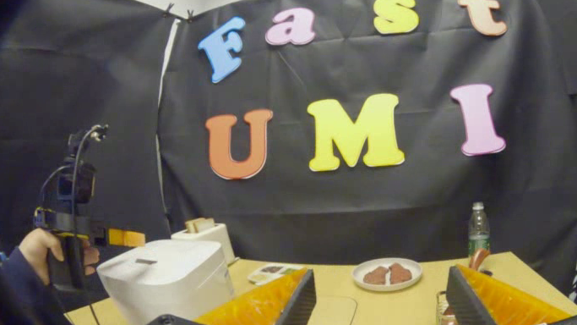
distance from camera to the green-labelled bottle at pixel (478, 229) (inches) = 22
distance from the green-labelled bottle at pixel (478, 229) to pixel (378, 239) (inches) = 15
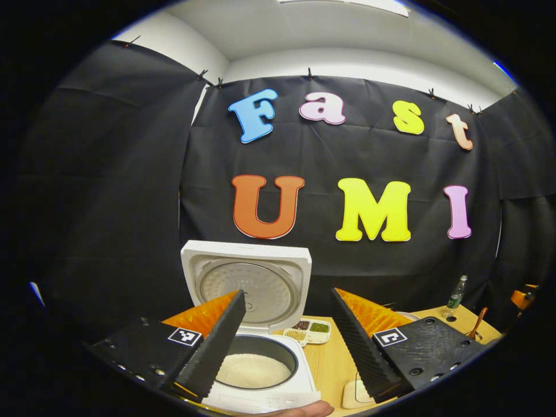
distance from camera to the white rice cooker at pixel (248, 324) (inches) = 13
distance from pixel (379, 153) to the white rice cooker at pixel (248, 324) (inches) = 33
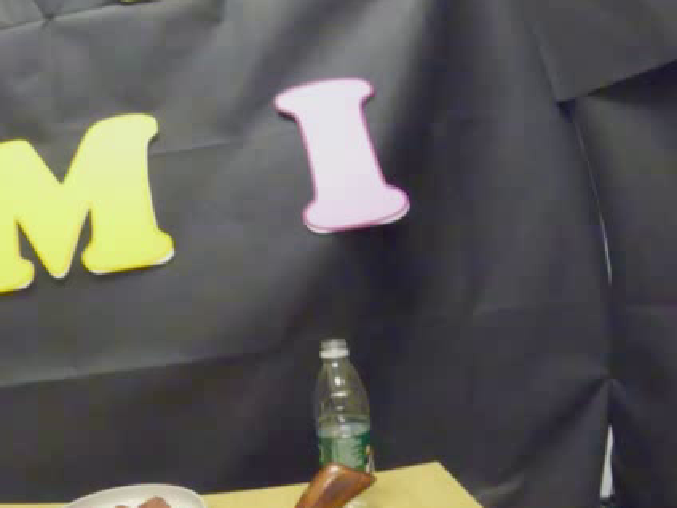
distance from camera to pixel (388, 150) (inches) = 33
distance from pixel (570, 187) to pixel (307, 125) (inches) = 19
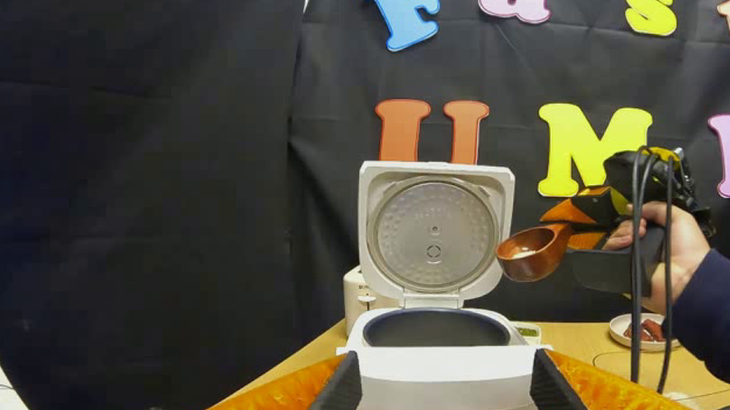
distance from camera to pixel (658, 83) (inches) = 30
distance from pixel (540, 207) to the rice cooker at pixel (441, 374) (inches) = 29
